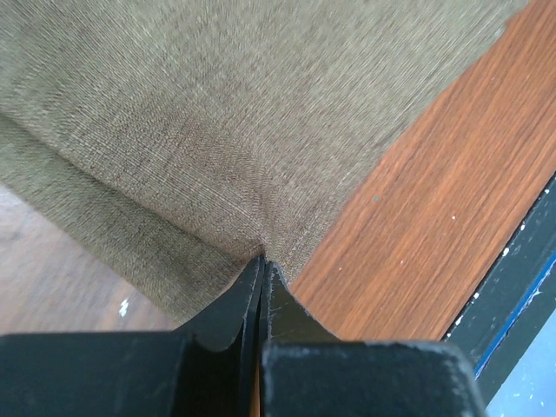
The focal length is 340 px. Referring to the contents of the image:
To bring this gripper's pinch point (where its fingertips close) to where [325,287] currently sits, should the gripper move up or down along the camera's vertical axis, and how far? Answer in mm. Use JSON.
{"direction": "down", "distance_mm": 22}

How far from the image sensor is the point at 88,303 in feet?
0.49

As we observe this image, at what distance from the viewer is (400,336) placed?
0.808 feet

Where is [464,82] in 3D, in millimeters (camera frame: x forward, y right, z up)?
(200, 108, 77)

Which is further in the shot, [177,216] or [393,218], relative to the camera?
[393,218]

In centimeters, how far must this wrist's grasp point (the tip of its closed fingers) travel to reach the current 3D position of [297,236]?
3.9

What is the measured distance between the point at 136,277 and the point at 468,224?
219 mm

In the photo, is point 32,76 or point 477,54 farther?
point 477,54

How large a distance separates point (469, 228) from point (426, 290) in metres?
0.06

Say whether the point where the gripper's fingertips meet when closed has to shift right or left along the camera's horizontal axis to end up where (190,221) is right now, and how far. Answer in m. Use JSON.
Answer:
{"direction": "left", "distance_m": 0.034}

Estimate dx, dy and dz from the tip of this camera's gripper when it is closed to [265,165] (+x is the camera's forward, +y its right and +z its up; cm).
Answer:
(1.6, -0.1, 4.6)

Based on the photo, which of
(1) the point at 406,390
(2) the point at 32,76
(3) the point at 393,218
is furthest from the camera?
(3) the point at 393,218

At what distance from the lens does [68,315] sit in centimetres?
14.8

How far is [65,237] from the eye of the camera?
13.9 centimetres

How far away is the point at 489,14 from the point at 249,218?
17.4 cm

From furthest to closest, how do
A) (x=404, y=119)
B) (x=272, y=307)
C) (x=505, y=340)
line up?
1. (x=505, y=340)
2. (x=404, y=119)
3. (x=272, y=307)

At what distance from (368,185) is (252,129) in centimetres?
7.7

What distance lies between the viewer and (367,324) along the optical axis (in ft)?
0.75

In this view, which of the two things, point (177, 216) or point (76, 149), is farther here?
point (177, 216)

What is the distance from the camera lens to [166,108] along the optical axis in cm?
14.0

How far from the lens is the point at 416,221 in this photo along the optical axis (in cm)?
21.8

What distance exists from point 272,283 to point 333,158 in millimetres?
87

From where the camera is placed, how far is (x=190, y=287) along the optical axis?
16.1 centimetres

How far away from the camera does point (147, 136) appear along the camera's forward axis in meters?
0.14

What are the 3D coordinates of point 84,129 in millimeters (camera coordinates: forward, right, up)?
(130, -77, 32)

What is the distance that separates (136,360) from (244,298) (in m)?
0.07

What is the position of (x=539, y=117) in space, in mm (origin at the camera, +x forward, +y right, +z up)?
(238, 181, 66)
